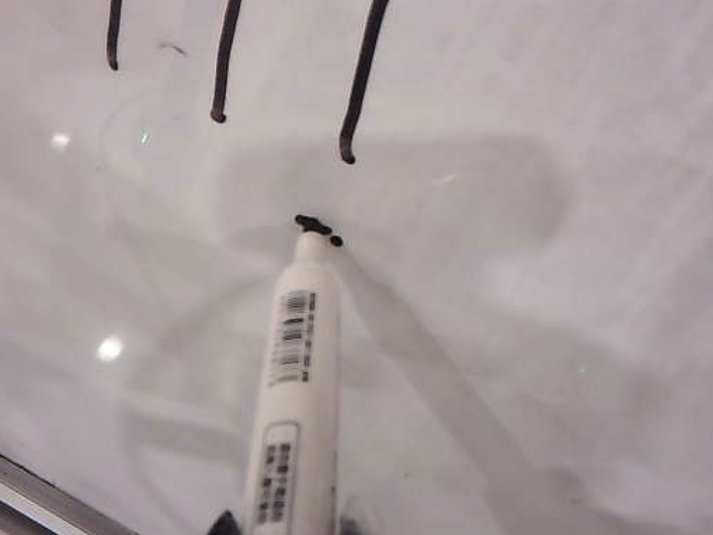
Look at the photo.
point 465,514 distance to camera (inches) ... 7.8
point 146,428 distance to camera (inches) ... 9.0
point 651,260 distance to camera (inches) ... 5.5
